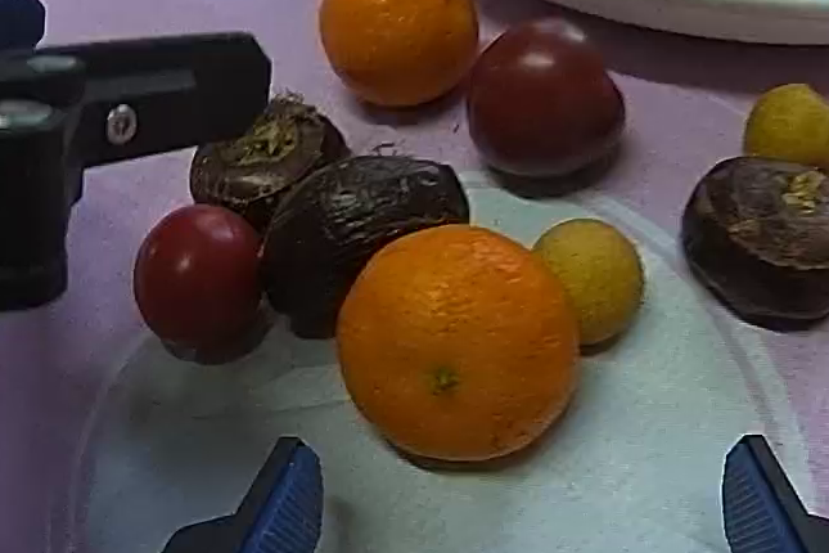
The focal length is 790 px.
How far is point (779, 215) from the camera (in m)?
0.16
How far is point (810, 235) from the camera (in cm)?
16.0
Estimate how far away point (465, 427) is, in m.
0.13
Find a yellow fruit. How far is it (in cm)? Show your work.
Location: (595, 264)
Endpoints: (569, 221), (625, 330)
Apparent span = √((625 − 569)² + (330 − 221)²) = 123 px
Real span ≈ 2.5 cm
Depth = focal length × real span ÷ apparent span = 790 × 2.5 ÷ 123 = 16.1 cm
